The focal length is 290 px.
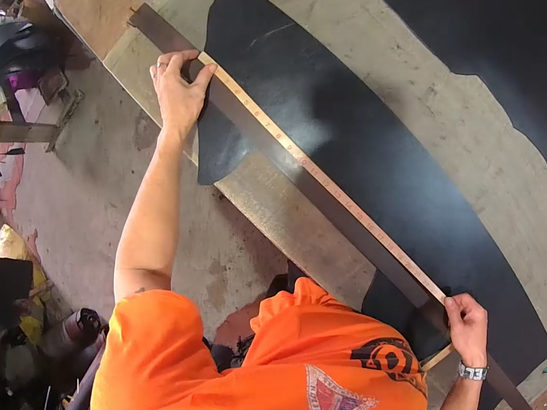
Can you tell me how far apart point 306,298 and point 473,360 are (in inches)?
12.31

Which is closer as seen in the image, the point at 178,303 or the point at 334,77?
the point at 178,303

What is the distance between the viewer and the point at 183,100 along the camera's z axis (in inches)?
16.13

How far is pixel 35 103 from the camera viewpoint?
1.55 metres

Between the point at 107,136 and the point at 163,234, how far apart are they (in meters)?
1.38

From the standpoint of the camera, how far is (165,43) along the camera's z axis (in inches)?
18.04

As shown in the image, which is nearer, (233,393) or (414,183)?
(233,393)

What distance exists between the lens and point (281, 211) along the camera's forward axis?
0.48 metres

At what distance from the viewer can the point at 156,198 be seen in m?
0.38

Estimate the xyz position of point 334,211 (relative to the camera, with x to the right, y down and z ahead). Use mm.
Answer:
(99, 11, 470)

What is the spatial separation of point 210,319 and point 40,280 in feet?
4.62

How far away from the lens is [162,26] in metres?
0.45

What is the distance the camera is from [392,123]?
1.430 ft

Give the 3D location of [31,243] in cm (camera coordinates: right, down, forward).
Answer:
(-183.9, 30.8, 163.8)

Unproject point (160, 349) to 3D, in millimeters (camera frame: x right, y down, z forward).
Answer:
(-95, 119, 209)

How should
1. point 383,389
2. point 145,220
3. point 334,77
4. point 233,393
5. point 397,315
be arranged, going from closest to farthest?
1. point 233,393
2. point 383,389
3. point 145,220
4. point 334,77
5. point 397,315

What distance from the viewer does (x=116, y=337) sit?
0.732ft

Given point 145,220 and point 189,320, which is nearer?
point 189,320

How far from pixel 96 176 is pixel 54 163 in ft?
1.44

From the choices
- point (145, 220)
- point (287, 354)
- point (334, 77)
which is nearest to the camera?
point (287, 354)

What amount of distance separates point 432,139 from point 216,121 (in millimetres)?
364

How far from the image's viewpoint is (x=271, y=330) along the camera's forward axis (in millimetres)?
409

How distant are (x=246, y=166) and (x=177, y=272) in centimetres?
119.5
